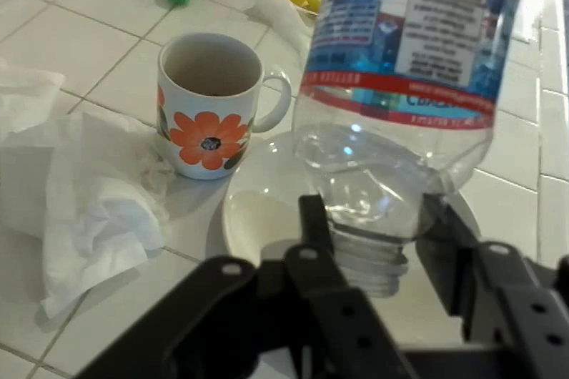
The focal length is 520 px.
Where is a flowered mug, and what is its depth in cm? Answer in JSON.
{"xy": [212, 74], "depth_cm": 44.0}
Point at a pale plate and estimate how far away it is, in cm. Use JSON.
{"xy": [269, 181], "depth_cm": 45.4}
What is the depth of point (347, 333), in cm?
9.1
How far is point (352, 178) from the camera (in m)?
0.15
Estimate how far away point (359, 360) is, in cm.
8.4
